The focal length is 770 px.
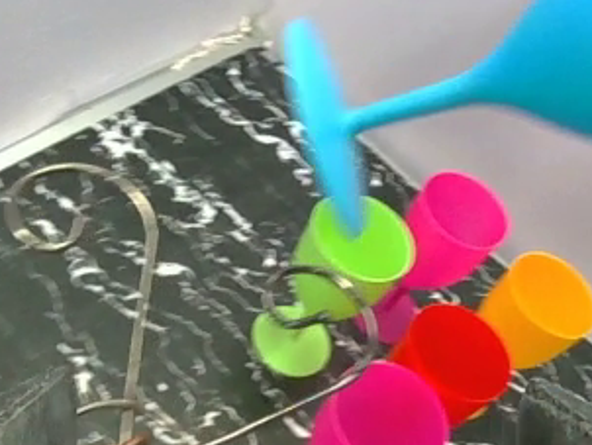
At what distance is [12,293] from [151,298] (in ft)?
0.387

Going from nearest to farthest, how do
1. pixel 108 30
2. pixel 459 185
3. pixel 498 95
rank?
1. pixel 498 95
2. pixel 459 185
3. pixel 108 30

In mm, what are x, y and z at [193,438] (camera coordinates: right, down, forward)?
(-84, 177, 619)

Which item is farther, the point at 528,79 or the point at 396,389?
the point at 396,389

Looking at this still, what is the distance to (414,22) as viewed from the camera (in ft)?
2.879

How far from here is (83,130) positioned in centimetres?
78.6

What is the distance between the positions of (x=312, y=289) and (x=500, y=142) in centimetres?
37.0

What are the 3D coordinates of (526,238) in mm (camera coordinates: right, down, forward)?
(269, 19, 899)

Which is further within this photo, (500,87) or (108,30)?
(108,30)

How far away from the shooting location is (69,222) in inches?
27.99

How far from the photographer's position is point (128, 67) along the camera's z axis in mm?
854

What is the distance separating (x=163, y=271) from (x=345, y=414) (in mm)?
243

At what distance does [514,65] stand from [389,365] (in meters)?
0.319

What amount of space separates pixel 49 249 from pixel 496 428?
0.452 metres

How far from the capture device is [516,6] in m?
0.795

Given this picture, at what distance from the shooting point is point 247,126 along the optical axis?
872mm

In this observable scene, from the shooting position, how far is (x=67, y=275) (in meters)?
0.675

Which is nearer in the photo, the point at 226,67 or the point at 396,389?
the point at 396,389

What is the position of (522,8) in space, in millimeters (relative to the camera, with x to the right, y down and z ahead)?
(228, -213, 792)

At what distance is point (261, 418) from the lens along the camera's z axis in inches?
25.70

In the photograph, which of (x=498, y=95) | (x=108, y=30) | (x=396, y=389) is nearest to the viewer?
(x=498, y=95)

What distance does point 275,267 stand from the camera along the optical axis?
2.490 feet

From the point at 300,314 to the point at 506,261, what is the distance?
0.290m
